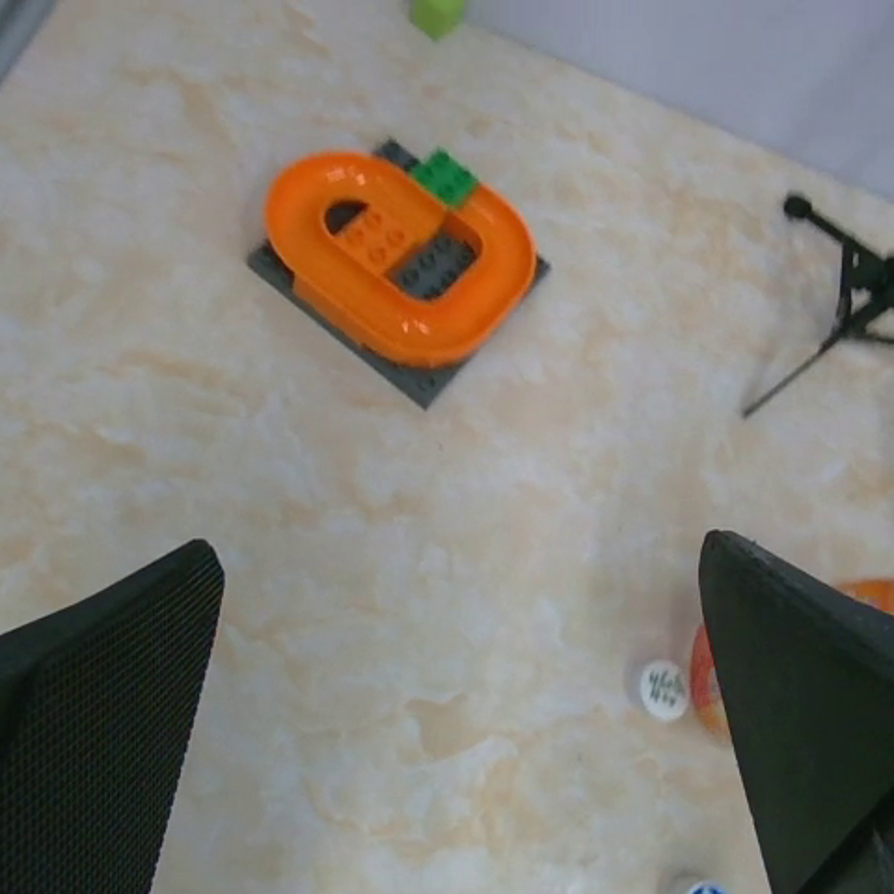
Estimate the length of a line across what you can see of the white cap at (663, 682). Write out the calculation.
Real size ~ 2.9 cm
Edge pixels: (663, 660), (663, 719)
Size in the image = 719 - 660 = 59 px
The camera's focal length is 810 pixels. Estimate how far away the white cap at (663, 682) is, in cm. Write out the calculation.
Distance from the camera = focal length * real size / size in the image = 810 * 2.9 / 59 = 39.8 cm
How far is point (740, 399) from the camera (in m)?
0.504
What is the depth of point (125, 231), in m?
0.430
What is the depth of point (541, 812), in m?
0.377
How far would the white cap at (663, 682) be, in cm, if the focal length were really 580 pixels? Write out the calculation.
Distance from the camera = focal length * real size / size in the image = 580 * 2.9 / 59 = 28.5 cm
